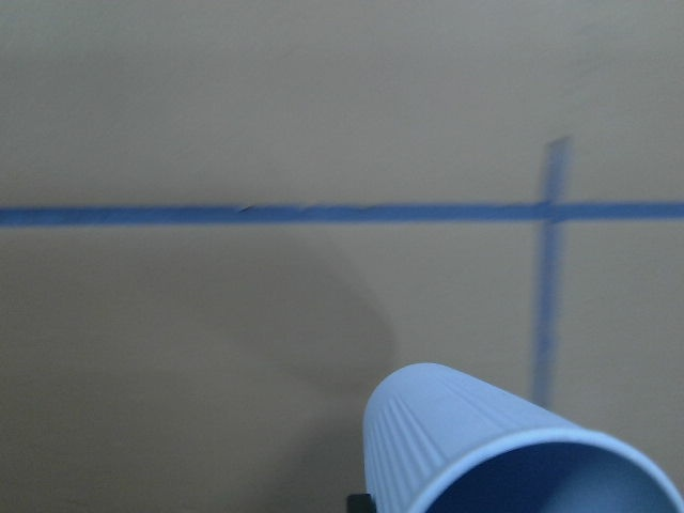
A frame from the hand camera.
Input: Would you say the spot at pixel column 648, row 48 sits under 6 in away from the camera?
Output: no
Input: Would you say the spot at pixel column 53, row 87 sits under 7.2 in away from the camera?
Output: no
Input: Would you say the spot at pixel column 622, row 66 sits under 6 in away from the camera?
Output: no
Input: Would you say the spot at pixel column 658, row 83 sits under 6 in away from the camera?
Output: no
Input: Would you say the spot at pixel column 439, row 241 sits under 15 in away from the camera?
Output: yes
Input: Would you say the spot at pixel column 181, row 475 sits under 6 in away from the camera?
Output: no
